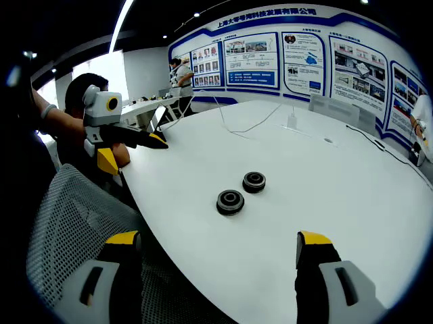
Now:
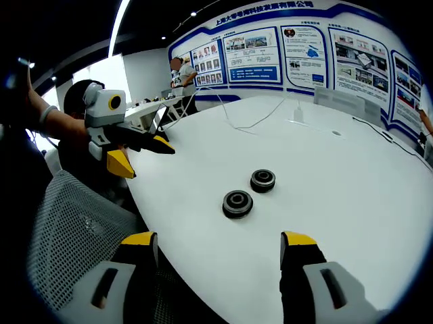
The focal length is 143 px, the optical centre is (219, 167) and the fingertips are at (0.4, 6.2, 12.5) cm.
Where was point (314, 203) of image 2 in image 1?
[303, 204]
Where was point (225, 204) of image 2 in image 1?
[219, 202]
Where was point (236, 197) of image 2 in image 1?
[229, 196]
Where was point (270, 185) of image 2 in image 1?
[261, 187]
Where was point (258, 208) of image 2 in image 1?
[250, 207]
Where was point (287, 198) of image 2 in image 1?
[278, 198]
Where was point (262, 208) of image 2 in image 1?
[253, 206]
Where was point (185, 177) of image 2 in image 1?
[180, 175]
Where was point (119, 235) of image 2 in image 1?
[118, 227]
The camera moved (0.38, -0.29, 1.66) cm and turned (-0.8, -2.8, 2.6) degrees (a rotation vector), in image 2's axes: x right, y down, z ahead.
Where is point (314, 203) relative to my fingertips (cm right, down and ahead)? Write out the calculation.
Same point in image 1: (303, 204)
Lens distortion: too large to triangulate
Depth by eye ≈ 19.0 cm
Right of the camera ≈ 15.6 cm
Down from the camera ≈ 5.9 cm
From the fingertips = (right, down, depth) - fingertips = (15.6, 5.9, 19.0) - (0.4, 6.2, 12.5) = (15.2, -0.3, 6.5) cm
Between the fingers? no
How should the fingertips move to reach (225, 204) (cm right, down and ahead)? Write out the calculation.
Same point in image 1: (219, 202)
Lens distortion: small
With the camera's turn undone = (219, 202) rotated by (0.8, 2.8, -2.6) degrees = (228, 200)
Disparity in y = 200 - 204 = -4 px, too small to triangulate
Depth by eye ≈ 19.7 cm
Right of the camera ≈ 0.9 cm
Down from the camera ≈ 5.3 cm
From the fingertips = (right, down, depth) - fingertips = (0.9, 5.3, 19.7) - (0.4, 6.2, 12.5) = (0.5, -0.9, 7.2) cm
Between the fingers? no
